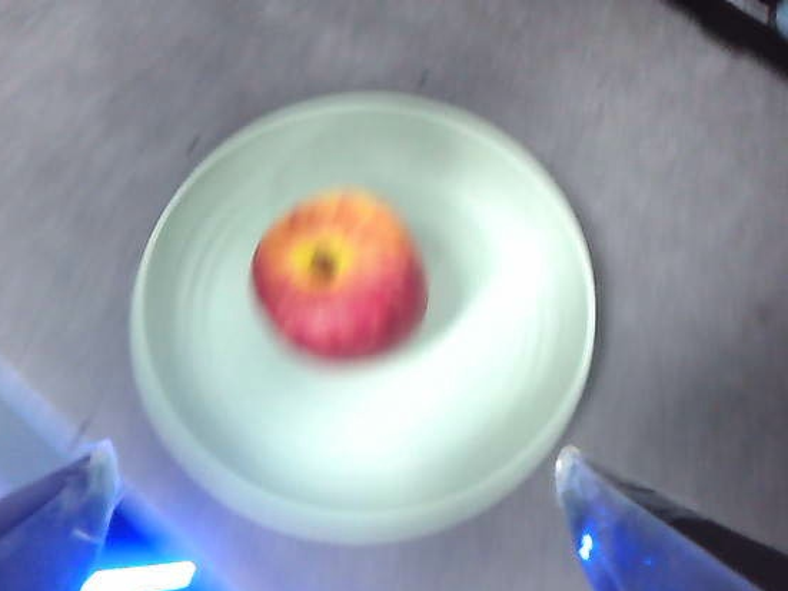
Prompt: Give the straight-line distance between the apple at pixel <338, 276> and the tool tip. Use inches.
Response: 4.6 inches.

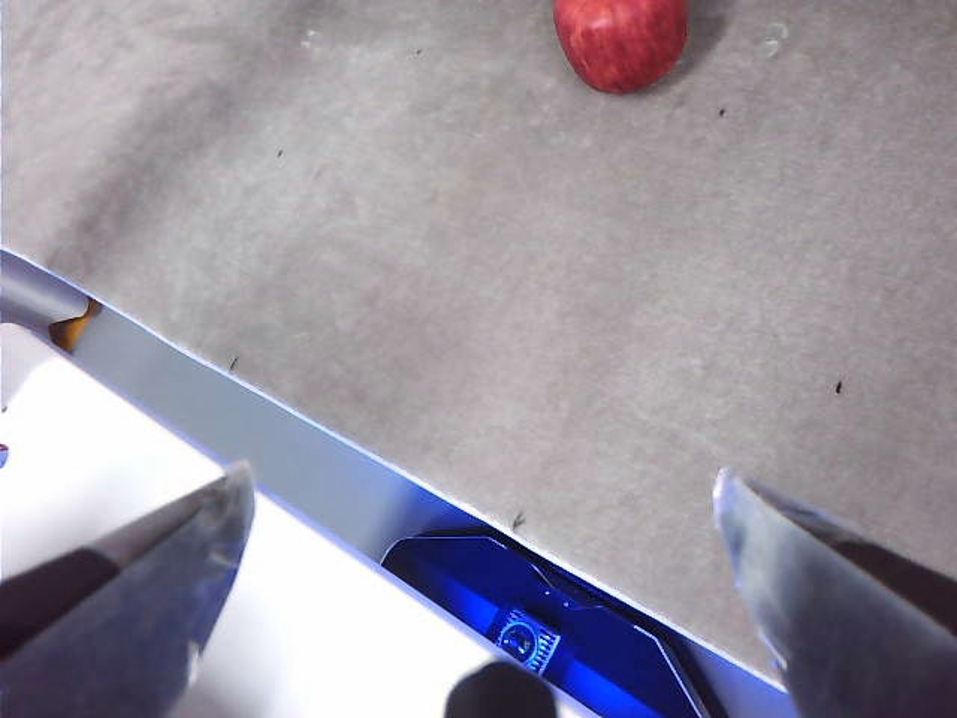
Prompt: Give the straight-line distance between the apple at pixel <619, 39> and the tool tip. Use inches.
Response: 11.7 inches.

